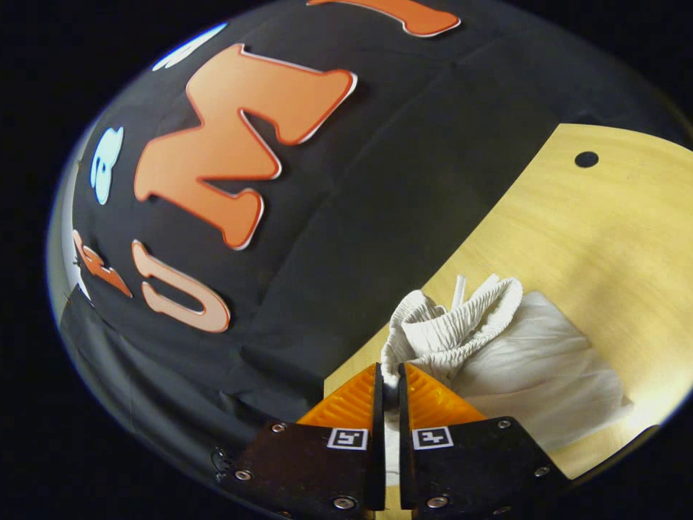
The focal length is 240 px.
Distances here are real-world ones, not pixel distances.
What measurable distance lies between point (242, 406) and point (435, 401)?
876 mm

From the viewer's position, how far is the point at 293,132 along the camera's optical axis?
29.0 centimetres

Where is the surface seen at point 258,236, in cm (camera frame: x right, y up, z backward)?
(-15.8, 4.7, -39.1)

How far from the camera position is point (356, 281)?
1.519ft

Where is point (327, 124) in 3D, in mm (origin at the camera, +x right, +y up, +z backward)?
(-38, 225, -287)

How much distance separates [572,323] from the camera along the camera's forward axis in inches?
6.24

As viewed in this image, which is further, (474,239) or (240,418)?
(240,418)

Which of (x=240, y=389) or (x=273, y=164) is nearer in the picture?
(x=273, y=164)

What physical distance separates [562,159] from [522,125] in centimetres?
11.5

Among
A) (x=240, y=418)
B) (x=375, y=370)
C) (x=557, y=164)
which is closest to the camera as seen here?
(x=375, y=370)

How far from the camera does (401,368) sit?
119 millimetres

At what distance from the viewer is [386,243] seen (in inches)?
16.35

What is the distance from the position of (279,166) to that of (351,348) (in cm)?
54.0

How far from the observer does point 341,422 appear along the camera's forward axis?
0.071 meters

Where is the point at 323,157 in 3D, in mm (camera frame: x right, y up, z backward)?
(-40, 175, -319)

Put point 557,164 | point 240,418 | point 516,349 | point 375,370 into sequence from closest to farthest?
point 375,370 < point 516,349 < point 557,164 < point 240,418

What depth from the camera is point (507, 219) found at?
1.180 ft

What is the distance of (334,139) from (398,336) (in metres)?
0.310

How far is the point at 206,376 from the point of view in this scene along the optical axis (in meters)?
0.610

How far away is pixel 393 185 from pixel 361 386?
1.098 ft

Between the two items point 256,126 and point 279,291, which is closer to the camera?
point 256,126

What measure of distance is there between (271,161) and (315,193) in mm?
95

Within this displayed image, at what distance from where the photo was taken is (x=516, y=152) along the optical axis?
0.317 m
